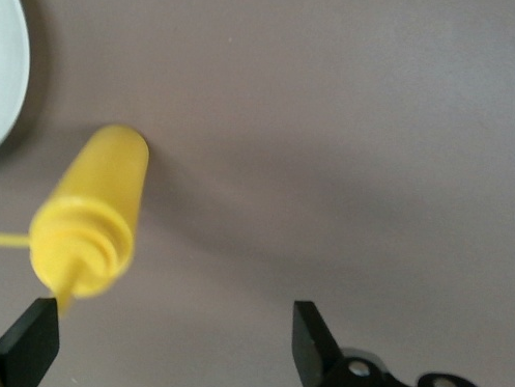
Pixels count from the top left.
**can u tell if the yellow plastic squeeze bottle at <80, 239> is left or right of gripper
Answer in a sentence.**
The yellow plastic squeeze bottle at <80, 239> is positioned to the gripper's left.

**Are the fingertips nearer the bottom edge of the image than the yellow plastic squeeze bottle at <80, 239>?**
Yes.

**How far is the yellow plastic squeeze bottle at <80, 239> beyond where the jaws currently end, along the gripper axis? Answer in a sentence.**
The approach depth from the fingertips to the yellow plastic squeeze bottle at <80, 239> is about 16 mm.

